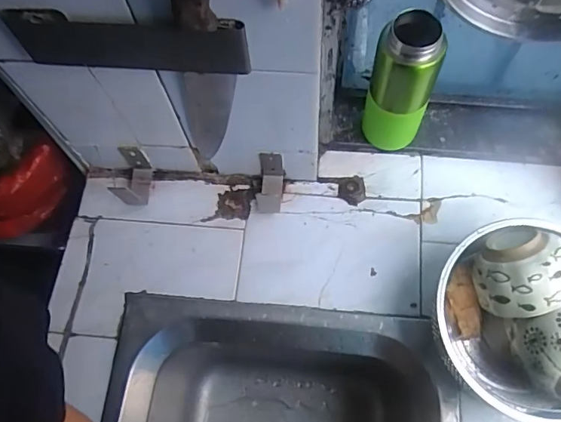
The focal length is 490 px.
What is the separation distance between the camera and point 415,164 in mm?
648

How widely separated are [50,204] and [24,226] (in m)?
0.046

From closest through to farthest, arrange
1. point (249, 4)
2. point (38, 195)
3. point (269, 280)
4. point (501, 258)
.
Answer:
1. point (249, 4)
2. point (501, 258)
3. point (269, 280)
4. point (38, 195)

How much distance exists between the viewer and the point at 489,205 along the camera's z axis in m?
0.627

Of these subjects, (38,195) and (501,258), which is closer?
(501,258)

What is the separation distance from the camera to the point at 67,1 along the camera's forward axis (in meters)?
0.393

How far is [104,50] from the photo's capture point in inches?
16.91

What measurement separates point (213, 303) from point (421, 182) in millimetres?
309

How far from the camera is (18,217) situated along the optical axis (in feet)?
2.291

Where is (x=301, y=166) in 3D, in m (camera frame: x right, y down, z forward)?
(0.027, -0.056, 0.619)

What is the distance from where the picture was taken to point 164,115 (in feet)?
1.736

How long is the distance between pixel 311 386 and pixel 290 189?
31.5 centimetres

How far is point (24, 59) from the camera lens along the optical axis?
457 millimetres

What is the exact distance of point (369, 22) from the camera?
559 millimetres

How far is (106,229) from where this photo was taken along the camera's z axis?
64.4 centimetres

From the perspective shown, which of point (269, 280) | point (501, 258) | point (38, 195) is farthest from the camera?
point (38, 195)

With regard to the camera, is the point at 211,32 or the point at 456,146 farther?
the point at 456,146

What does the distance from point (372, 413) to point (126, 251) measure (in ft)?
1.394

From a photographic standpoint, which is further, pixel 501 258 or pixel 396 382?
pixel 396 382

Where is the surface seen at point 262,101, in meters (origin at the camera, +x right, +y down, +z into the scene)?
(-0.018, -0.110, 0.496)

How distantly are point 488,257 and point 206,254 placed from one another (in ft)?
1.102

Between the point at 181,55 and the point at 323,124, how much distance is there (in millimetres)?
240

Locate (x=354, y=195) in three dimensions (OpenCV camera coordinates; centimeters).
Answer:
(9.7, -2.0, 63.3)
